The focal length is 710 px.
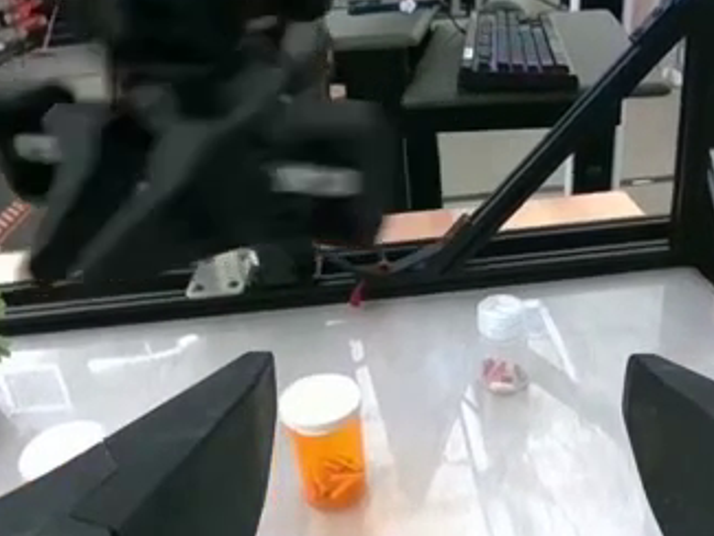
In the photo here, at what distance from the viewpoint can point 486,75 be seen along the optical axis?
3.041 ft

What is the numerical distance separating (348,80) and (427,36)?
0.822 feet

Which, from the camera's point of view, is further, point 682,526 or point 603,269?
point 603,269

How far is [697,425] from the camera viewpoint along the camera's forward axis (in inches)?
3.28

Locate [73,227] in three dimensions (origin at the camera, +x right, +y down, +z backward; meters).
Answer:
(-0.114, -0.016, -0.293)

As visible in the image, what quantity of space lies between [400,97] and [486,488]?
2.244 feet

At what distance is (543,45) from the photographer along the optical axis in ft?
3.406

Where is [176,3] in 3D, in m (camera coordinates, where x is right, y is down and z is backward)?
(-0.068, -0.101, -0.273)

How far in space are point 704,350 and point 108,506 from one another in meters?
0.537

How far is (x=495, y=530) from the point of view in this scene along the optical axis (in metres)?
0.400

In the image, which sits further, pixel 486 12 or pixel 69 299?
pixel 486 12

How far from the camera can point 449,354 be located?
21.75 inches

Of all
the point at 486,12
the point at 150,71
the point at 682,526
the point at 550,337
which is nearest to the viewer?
the point at 682,526

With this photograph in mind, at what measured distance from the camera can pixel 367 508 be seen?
0.426 m

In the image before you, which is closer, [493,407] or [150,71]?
[150,71]

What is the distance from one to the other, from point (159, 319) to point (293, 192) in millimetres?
397

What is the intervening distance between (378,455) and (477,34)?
2.780 ft

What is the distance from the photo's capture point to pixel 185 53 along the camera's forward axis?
0.280 metres

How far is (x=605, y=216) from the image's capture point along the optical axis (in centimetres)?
70.1

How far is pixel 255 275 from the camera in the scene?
64.8 cm

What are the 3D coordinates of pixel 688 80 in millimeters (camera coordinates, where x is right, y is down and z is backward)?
(263, -149, -549)

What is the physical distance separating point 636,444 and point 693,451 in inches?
0.66

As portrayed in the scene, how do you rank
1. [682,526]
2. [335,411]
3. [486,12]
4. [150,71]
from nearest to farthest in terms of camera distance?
1. [682,526]
2. [150,71]
3. [335,411]
4. [486,12]
